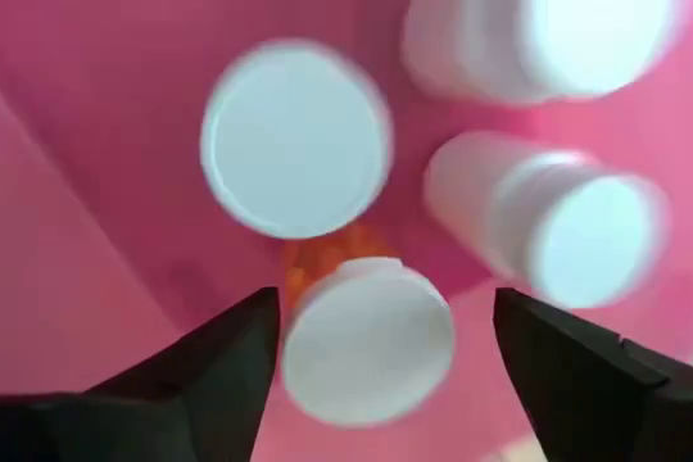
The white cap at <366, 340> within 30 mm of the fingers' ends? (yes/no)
Yes
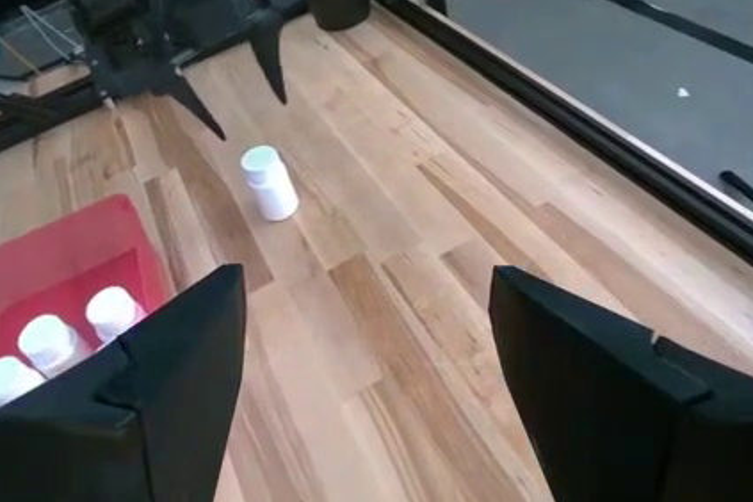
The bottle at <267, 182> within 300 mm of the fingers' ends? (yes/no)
No
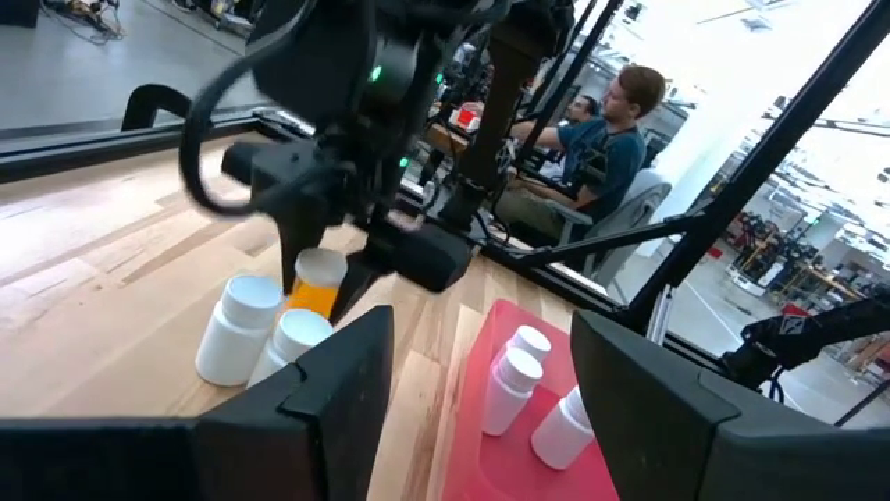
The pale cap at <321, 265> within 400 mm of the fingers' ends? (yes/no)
Yes
